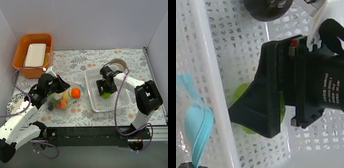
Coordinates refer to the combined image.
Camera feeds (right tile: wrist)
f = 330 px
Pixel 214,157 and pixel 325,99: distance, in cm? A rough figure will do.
13 cm

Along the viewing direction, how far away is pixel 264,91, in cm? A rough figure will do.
36 cm

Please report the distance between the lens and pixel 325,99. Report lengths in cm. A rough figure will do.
36 cm

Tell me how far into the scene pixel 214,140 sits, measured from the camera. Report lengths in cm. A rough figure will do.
31 cm

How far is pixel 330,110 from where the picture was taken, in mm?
511 mm

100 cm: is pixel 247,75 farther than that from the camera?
nope

